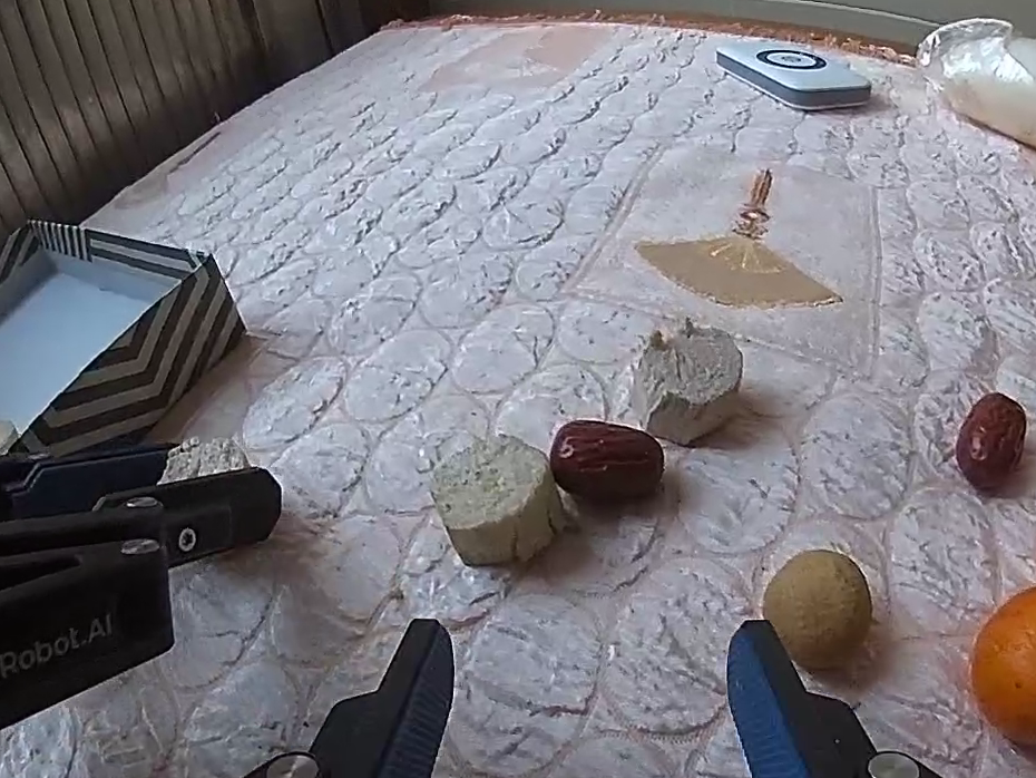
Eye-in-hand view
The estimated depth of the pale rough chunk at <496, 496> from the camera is 157 millimeters.
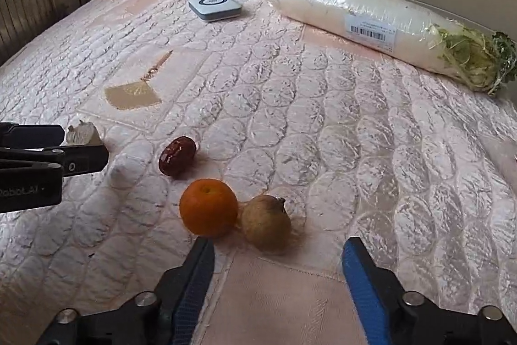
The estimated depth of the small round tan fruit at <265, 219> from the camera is 138 millimeters.
